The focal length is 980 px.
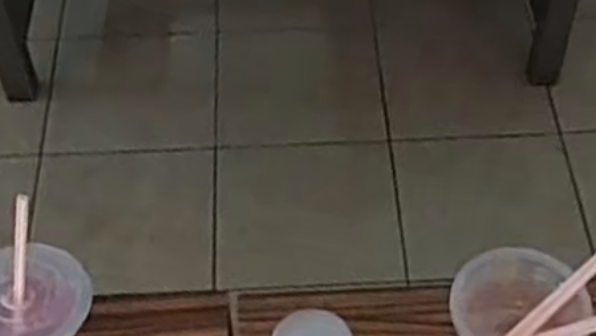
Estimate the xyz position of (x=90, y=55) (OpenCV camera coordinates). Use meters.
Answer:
(-0.384, -0.208, 1.853)

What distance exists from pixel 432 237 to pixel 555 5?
0.427 metres

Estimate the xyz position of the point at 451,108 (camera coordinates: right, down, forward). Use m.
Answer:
(0.266, -0.102, 1.696)

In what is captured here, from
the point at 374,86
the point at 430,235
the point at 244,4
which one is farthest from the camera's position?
the point at 244,4

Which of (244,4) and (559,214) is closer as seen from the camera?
(559,214)

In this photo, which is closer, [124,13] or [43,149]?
[43,149]

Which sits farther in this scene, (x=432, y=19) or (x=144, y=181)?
(x=432, y=19)

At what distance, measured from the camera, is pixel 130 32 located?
1876mm

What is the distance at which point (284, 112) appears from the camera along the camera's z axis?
69.37 inches

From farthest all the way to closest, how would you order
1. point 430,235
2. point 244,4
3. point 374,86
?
point 244,4
point 374,86
point 430,235

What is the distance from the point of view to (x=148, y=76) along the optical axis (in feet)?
5.929

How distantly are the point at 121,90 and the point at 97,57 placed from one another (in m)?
0.105

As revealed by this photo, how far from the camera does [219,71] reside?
1.826 metres

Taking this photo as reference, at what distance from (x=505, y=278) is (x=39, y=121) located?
4.078 feet

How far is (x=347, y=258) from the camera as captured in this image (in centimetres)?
154.2

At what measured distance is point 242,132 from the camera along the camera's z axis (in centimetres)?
171.8

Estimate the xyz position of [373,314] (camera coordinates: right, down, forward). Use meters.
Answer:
(0.061, 0.117, 0.777)

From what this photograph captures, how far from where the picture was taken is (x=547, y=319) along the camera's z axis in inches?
25.85

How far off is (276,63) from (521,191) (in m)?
0.527

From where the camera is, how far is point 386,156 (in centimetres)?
165.6

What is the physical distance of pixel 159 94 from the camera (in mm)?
1775

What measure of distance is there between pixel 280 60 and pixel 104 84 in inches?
12.90

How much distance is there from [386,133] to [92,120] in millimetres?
515
